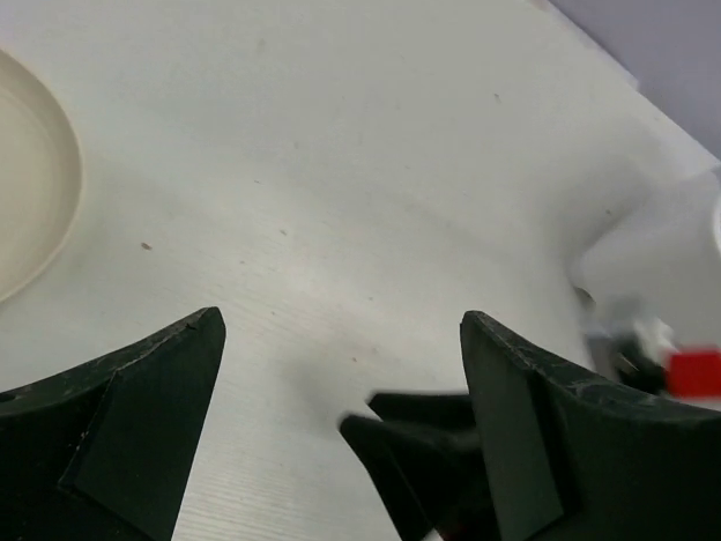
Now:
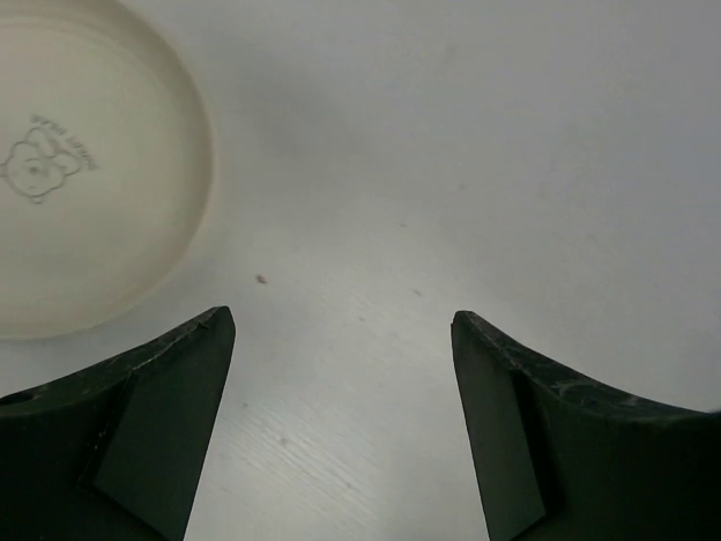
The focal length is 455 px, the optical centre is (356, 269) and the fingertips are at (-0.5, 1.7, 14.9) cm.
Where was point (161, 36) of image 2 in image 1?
out of view
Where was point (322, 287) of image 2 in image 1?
[202, 242]
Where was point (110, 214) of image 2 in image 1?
out of view
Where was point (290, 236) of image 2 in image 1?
[163, 205]
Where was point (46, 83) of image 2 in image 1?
out of view
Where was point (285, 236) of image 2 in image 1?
[159, 205]
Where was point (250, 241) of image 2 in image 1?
[127, 214]
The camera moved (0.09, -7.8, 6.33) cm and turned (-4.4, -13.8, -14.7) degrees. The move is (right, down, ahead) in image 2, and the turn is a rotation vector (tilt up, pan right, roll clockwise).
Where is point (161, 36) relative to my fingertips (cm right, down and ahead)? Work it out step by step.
In image 1: out of view, so can't triangulate
Depth: about 27.0 cm
Right of the camera: about -11.7 cm
Down from the camera: about -14.0 cm
Offset = (right, down, depth) - fingertips = (-11.7, -14.0, 27.0) - (-0.5, 1.7, 14.9) = (-11.2, -15.7, 12.1) cm
If I closed now, would that point be between the fingertips? no
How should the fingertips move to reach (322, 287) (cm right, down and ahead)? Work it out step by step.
In image 1: (202, 242)
Lens distortion: small
With the camera's turn undone = (202, 242) rotated by (4.4, 13.8, 14.7) degrees = (331, 186)
Parallax in y = 186 - 287 = -101 px
Pixels from centre = 186 - 269 = -83 px
Depth = (focal length * move down - pixels from centre * move ahead) / parallax = (455 * (-7.8) - (-83) * 6.33) / (-101) = (-3549 - (-525.39)) / (-101) = -3023.61 / (-101) = 29.9 cm
Right of the camera = (x - centre x) * depth / focal length = (322 - 356) * 29.9 / 455 = -2.2 cm
Down from the camera = (y - centre y) * depth / focal length = (287 - 269) * 29.9 / 455 = 1.2 cm
Offset = (right, down, depth) - fingertips = (-2.2, 1.2, 29.9) - (-0.5, 1.7, 14.9) = (-1.7, -0.5, 15.0) cm
If I closed now, would that point be between the fingertips? no
